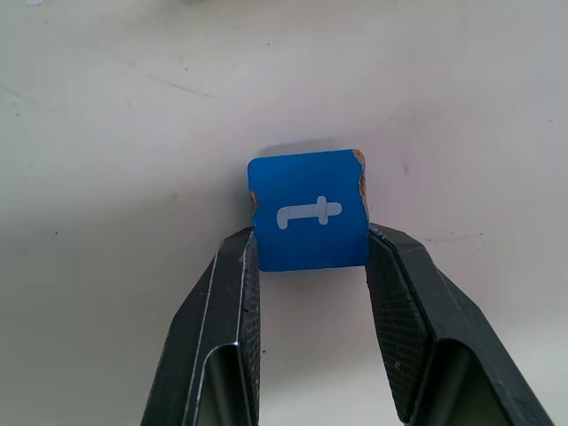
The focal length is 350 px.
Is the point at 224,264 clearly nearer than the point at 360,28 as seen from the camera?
Yes

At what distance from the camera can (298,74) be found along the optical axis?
0.11 metres

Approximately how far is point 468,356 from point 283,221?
51 millimetres

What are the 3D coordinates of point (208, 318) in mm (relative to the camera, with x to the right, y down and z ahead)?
(-13, 19, 64)

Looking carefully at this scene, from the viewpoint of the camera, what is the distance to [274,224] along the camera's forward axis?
0.09 metres

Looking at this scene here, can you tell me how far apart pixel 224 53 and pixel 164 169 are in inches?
1.55

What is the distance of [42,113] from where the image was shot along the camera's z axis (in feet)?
0.33

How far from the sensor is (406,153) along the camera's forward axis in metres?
0.11

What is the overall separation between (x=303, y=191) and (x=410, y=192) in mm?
38

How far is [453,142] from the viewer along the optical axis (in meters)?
0.11

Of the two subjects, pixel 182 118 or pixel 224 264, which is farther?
pixel 182 118

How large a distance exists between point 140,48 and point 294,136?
0.05m

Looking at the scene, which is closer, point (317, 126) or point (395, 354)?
point (395, 354)

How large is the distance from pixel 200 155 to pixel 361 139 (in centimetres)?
5.0

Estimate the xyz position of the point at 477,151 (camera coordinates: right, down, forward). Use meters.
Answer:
(0.062, -0.019, 0.108)

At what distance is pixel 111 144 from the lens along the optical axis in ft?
0.34

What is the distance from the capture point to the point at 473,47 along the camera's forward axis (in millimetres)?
108

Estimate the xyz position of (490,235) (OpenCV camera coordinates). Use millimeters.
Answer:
(66, 7, 108)

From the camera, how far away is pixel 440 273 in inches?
2.71

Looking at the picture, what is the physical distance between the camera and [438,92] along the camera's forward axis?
108mm

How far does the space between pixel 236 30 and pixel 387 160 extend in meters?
0.06
